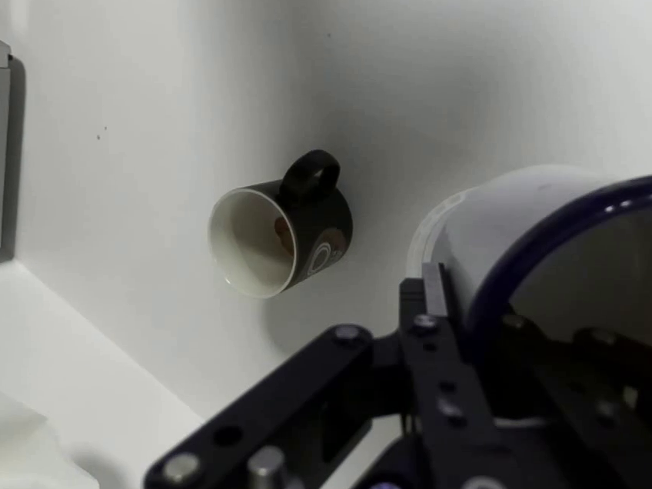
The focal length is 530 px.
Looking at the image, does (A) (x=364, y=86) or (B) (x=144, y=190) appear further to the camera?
(B) (x=144, y=190)

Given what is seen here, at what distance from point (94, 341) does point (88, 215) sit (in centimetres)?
16.6

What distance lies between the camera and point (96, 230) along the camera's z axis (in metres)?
0.662

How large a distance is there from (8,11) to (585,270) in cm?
72.9

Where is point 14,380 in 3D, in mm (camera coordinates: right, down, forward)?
(-353, 155, 611)

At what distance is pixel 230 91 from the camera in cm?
50.2

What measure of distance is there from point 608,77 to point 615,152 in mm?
49

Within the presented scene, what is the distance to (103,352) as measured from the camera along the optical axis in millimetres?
685

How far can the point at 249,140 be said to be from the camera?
0.503 meters

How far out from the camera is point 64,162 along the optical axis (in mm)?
664

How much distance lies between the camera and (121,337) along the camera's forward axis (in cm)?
68.9

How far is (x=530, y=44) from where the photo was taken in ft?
1.169

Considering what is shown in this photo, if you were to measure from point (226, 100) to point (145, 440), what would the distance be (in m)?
0.383

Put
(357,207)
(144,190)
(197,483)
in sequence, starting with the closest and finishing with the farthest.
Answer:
(197,483)
(357,207)
(144,190)

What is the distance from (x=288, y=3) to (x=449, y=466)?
17.43 inches

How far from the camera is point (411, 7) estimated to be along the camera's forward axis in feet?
1.291

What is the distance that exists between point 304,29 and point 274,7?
36mm

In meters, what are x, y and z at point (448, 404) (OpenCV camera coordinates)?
(0.022, 0.028, 0.093)

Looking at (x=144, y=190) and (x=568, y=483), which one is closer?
(x=568, y=483)

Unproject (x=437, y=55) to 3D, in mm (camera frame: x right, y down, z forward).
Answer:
(84, -143, 392)

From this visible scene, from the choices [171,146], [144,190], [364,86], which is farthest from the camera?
[144,190]

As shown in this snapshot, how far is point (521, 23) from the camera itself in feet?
1.169

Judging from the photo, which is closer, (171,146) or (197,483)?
(197,483)
